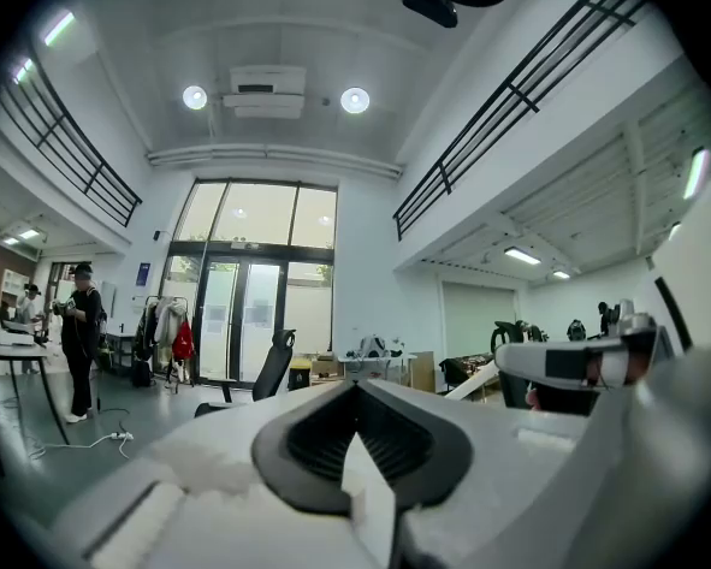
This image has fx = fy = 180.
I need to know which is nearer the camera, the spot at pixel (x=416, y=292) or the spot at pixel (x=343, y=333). The spot at pixel (x=343, y=333) is closest.
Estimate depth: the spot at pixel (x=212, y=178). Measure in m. 3.09 m, roughly.
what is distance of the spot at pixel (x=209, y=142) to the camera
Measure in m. Depth: 2.68 m.
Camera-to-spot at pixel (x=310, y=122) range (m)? I'd say 2.94 m.
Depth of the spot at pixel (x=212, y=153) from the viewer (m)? Depth: 2.64 m.
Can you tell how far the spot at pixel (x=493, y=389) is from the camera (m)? About 2.74 m.
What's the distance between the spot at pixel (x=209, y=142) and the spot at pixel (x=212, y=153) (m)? Looks like 0.46 m.
